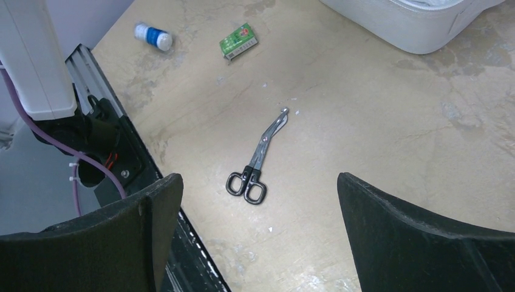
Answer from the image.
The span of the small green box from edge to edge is 0.036 metres.
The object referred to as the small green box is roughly 0.058 metres long.
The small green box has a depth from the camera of 0.419 metres.
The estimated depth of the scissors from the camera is 0.380 metres.
